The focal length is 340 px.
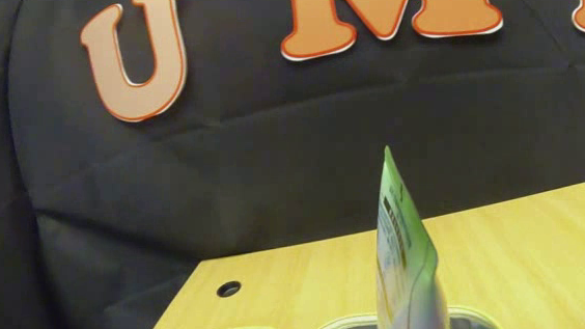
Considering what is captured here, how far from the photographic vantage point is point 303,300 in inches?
19.30

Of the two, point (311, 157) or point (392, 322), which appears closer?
point (392, 322)

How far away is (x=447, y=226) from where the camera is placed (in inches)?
21.88

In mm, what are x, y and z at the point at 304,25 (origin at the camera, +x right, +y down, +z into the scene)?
(1, -252, 499)

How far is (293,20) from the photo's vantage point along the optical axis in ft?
1.640

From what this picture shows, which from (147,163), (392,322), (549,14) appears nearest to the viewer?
(392,322)

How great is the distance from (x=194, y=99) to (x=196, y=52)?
94 millimetres

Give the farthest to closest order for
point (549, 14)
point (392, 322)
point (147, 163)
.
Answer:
1. point (147, 163)
2. point (549, 14)
3. point (392, 322)

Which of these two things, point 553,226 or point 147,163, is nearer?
point 553,226

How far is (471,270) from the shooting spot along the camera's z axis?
417 millimetres

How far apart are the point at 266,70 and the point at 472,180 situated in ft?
1.458

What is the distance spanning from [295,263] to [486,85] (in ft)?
1.677

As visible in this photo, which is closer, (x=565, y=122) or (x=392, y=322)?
(x=392, y=322)

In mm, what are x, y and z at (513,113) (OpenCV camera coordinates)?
(387, -117, 495)

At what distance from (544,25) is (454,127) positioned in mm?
282

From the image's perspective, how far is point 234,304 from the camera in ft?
1.741

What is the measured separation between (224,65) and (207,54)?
0.135ft

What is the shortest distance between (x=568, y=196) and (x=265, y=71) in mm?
651

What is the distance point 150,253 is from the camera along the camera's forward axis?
728mm

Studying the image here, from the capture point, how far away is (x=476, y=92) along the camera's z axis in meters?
0.498

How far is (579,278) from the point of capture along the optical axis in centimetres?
29.5

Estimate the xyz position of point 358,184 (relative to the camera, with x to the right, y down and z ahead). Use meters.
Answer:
(0.121, 0.041, 0.601)

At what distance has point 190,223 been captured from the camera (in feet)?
2.277
